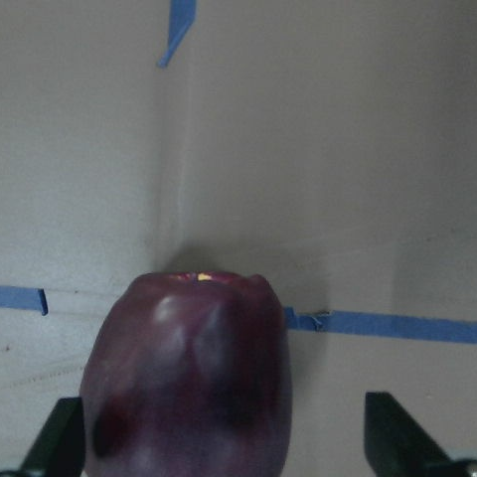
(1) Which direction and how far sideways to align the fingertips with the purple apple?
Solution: 0.5 inches to the left
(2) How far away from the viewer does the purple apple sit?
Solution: 5.6 inches
